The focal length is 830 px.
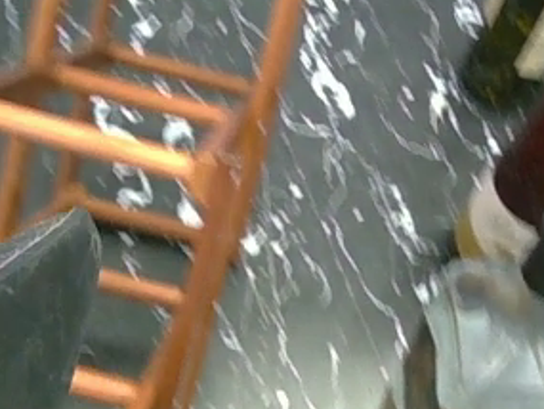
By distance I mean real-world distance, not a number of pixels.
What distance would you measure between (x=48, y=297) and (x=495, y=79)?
1.880ft

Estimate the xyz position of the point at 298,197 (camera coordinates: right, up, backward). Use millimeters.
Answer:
(21, 6, -614)

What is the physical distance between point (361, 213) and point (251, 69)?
153mm

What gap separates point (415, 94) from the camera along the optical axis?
0.68 meters

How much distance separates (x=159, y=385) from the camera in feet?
1.21

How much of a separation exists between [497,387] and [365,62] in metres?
0.39

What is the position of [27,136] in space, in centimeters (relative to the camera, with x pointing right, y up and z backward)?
(-10.0, 2.9, -35.2)

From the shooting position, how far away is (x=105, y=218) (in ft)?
1.92

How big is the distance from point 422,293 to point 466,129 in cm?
15.4

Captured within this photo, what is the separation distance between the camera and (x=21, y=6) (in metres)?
0.67

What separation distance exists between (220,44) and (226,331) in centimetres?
24.5

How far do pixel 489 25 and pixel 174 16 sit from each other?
0.26 meters

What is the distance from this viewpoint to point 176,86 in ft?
2.14

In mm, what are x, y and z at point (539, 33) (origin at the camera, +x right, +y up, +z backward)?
(199, 127, -590)

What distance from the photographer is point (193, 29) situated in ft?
2.24

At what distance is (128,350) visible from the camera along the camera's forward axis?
0.55 meters

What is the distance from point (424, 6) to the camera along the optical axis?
0.73 meters

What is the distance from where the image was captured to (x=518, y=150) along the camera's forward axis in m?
0.48
